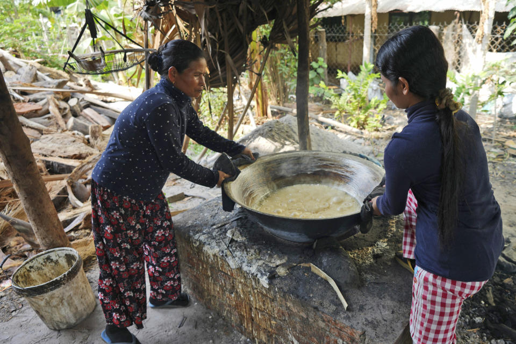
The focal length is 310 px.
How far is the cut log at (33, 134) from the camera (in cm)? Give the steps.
Opposite edges: (24, 126), (37, 139)
True size ≈ 29.1 cm
Size in pixels = √((37 - 24)² + (139 - 126)²) = 18 px
Depth = focal length · true size / size in pixels = 310 · 29.1 / 18 = 501.2 cm
